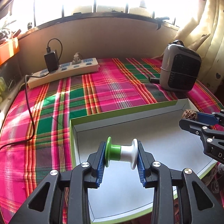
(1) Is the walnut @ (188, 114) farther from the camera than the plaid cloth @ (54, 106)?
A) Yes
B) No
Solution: B
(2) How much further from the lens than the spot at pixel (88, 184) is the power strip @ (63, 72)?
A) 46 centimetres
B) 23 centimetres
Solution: B
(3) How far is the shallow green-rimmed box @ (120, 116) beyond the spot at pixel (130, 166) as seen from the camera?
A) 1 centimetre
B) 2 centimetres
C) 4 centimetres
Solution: C
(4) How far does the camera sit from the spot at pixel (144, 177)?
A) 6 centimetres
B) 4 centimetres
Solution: A
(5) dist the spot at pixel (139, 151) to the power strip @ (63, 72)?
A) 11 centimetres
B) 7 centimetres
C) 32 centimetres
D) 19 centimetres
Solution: C
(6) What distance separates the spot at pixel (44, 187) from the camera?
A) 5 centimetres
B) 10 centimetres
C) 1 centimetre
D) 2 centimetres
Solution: A
